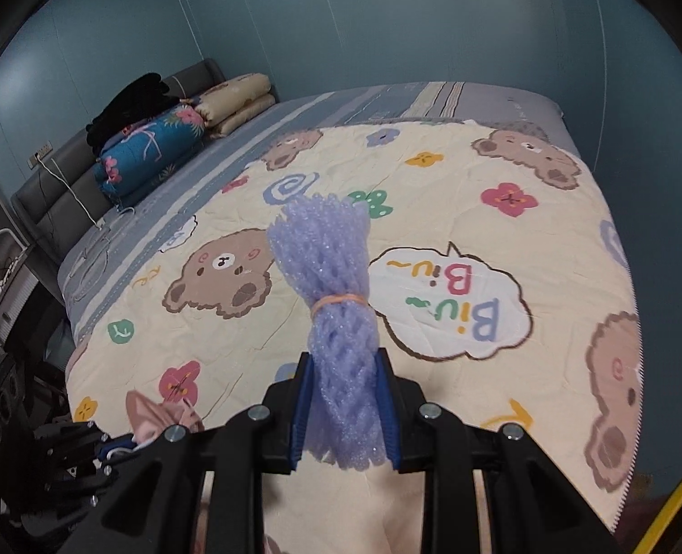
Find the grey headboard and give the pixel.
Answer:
[71,174]

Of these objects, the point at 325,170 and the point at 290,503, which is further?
the point at 325,170

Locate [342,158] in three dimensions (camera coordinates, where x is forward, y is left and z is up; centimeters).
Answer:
(55.2, -0.4, 25.1)

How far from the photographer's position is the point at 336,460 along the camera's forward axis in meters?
0.100

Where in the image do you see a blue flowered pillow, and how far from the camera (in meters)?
(157, 151), 1.045 meters

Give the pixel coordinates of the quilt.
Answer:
(433, 210)

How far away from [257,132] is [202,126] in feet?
1.263

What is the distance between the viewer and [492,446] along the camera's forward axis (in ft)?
0.201

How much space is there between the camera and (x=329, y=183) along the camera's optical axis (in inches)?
19.59

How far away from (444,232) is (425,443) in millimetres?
315

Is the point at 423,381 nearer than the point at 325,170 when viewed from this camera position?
Yes

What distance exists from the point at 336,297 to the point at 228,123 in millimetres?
1716

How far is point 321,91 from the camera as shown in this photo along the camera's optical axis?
154.2 centimetres

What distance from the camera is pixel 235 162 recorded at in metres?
0.934

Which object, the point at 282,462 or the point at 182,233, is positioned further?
the point at 182,233

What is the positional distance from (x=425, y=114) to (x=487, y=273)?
29.88 inches

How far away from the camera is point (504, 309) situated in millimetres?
244

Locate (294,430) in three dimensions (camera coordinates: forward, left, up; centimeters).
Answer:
(7.2, 1.4, -4.5)

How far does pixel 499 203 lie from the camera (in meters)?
0.340

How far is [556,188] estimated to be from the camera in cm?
32.4
